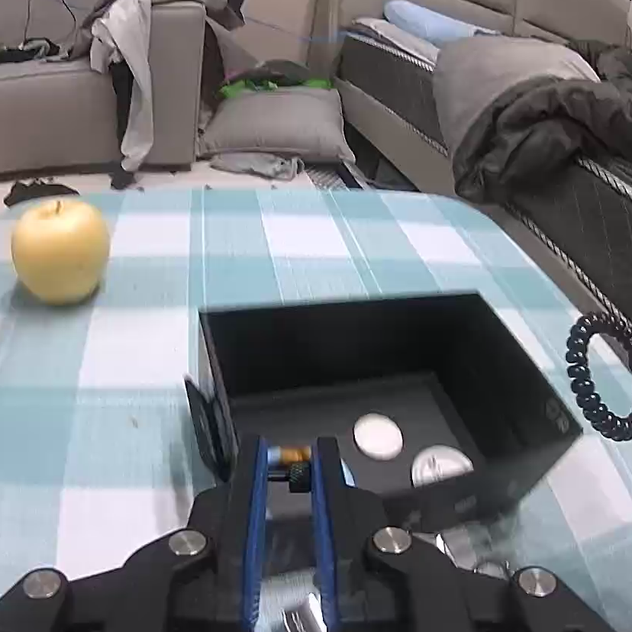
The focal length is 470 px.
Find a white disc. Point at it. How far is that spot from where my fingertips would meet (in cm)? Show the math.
Where the fingertips would meet: at (283, 460), depth ≈ 13.1 cm
White disc: at (380, 438), depth ≈ 27.0 cm
Ahead = object depth − fingertip depth = 27.0 − 13.1 = 13.9 cm
Right of the fingertips ≈ 5.7 cm
Down from the fingertips ≈ 2.5 cm
Straight-line distance = √(ahead² + right² + down²) = √(13.9² + 5.7² + 2.5²) = 15.2 cm
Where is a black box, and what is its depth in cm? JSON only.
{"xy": [439, 365], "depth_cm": 31.5}
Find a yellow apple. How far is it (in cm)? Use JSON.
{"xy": [62, 238], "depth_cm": 28.5}
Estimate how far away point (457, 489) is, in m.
0.187
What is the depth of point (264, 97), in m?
1.418
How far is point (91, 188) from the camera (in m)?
1.193
